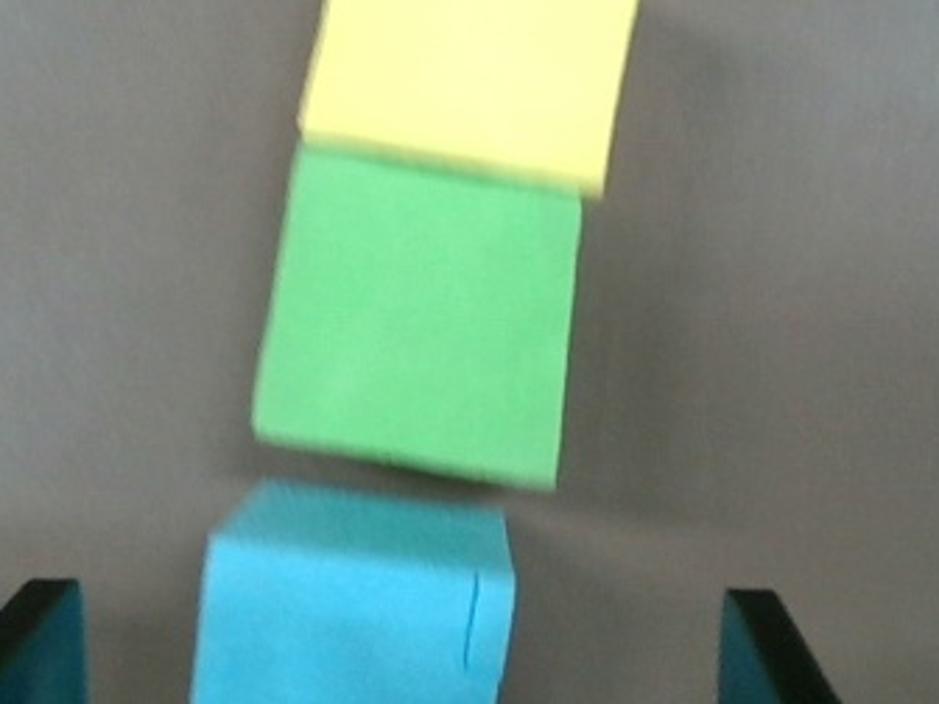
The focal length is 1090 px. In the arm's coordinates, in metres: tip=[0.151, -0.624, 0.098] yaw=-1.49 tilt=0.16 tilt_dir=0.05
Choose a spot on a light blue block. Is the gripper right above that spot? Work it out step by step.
Light blue block: at (356, 624)
Spot straight below the gripper: (416, 588)
Offset right in the image ≈ -0.012 m
Offset up in the image ≈ -0.006 m
Image right, in the arm's axes = (cos(yaw), sin(yaw)) = (cos(-1.49), sin(-1.49)) = (0.081, -0.997)
Image up, in the arm's axes = (-sin(yaw), cos(yaw)) = (0.997, 0.081)
Move = offset right × image right + offset up × image up = -0.012 × (0.081, -0.997) + (-0.006) × (0.997, 0.081) = (-0.007, 0.011) m
Goal = tip + move = (0.151, -0.624) + (-0.007, 0.011) = (0.144, -0.613) m
Distance to move = √((-0.007)² + 0.011²) = 0.013 m
Lined up (within 0.02 m)? 0.013 < 0.02, so yes
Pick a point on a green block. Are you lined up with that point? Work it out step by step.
Green block: at (417, 331)
Spot straight below the gripper: (416, 588)
Offset right in the image ≈ 0.001 m
Offset up in the image ≈ 0.047 m
Image right, in the arm's axes = (cos(yaw), sin(yaw)) = (cos(-1.49), sin(-1.49)) = (0.081, -0.997)
Image up, in the arm's axes = (-sin(yaw), cos(yaw)) = (0.997, 0.081)
Move = offset right × image right + offset up × image up = 0.001 × (0.081, -0.997) + 0.047 × (0.997, 0.081) = (0.047, 0.003) m
Goal = tip + move = (0.151, -0.624) + (0.047, 0.003) = (0.198, -0.621) m
Distance to move = √(0.047² + 0.003²) = 0.047 m
Lined up (within 0.02 m)? 0.047 ≥ 0.02, so no
